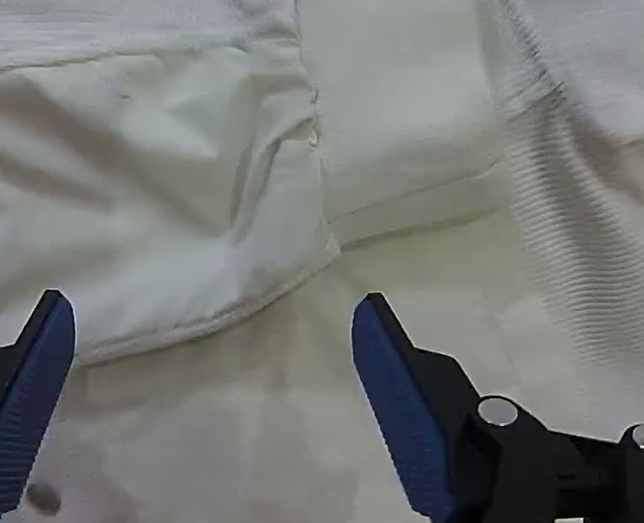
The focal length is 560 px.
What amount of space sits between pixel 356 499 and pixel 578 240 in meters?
0.137

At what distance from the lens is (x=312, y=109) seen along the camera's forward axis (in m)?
0.194

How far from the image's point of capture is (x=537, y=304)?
212 mm

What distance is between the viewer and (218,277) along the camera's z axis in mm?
200

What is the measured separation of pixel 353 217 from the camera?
0.655 feet

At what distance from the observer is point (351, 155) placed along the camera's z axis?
0.643 feet

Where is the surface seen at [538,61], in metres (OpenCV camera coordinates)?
(0.086, -0.071, 0.192)

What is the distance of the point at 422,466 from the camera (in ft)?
0.270

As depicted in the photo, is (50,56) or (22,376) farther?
(50,56)

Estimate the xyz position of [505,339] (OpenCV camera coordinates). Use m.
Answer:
(0.074, 0.033, 0.215)

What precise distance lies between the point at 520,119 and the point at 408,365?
131 millimetres

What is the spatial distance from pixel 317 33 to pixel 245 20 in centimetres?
2.7

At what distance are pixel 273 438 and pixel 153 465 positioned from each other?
2.00 inches

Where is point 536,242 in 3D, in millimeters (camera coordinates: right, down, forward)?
(84, -5, 205)

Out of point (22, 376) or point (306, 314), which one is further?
point (306, 314)

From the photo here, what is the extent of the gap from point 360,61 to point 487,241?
8.2 centimetres

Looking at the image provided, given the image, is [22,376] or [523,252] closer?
[22,376]

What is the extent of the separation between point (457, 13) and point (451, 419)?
0.531ft

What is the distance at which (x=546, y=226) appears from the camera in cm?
20.3

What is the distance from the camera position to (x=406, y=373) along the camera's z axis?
9.2 cm

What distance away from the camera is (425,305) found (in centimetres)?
21.0
